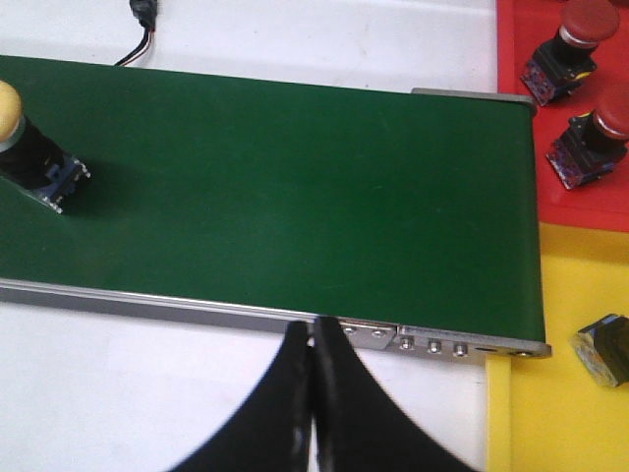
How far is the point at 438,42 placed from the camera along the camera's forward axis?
1.355 feet

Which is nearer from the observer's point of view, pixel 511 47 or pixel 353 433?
pixel 353 433

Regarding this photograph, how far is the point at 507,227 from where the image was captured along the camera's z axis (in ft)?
0.900

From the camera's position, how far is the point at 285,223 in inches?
10.92

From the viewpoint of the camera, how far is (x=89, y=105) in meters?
0.309

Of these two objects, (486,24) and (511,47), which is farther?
(486,24)

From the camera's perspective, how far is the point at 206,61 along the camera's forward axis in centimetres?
40.9

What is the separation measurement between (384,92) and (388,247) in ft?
0.341

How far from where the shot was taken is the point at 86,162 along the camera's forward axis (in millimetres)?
293

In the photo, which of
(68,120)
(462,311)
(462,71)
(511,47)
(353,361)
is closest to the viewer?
(353,361)

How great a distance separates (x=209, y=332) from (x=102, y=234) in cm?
9.6

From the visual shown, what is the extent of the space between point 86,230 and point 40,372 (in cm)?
10.9

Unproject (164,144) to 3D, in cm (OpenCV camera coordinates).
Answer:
(-9.0, -4.9, 29.8)

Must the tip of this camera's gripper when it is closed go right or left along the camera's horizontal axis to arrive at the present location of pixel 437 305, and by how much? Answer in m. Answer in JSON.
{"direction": "right", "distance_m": 0.064}

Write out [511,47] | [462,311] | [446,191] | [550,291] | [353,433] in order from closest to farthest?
[353,433]
[462,311]
[446,191]
[550,291]
[511,47]

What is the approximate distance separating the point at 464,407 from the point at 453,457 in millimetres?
265

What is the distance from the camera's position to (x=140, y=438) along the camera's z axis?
299mm

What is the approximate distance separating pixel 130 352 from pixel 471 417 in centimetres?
22.0

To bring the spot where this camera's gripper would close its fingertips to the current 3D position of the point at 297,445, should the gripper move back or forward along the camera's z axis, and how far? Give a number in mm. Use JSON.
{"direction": "back", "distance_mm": 50}

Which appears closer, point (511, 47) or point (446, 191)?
point (446, 191)

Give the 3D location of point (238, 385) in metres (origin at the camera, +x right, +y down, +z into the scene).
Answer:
(-0.046, 0.103, 0.310)

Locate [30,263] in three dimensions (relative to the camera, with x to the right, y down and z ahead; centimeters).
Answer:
(-15.5, 2.1, 27.0)

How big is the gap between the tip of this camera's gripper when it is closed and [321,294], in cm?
14.5

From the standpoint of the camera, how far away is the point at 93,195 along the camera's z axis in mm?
285

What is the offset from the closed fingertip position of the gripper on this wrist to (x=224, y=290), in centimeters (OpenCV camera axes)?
(-5.0, 0.4, 14.7)

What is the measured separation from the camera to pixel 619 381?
0.283m
